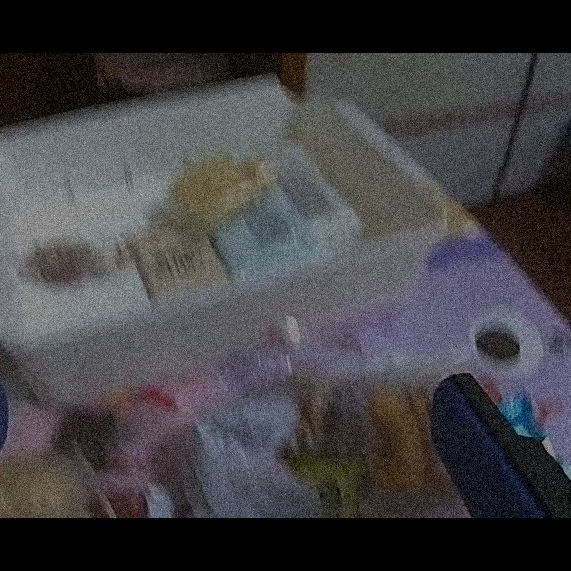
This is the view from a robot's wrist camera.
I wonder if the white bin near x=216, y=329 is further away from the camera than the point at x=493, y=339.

no

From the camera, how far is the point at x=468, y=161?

~58.4 in

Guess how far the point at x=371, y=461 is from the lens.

~12.1 in

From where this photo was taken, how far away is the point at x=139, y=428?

~13.5 in

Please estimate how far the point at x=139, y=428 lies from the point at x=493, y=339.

~10.9 in

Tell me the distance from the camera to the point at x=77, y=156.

~18.3 in

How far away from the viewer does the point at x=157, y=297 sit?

~16.0 in

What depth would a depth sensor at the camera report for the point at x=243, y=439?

~11.0 in

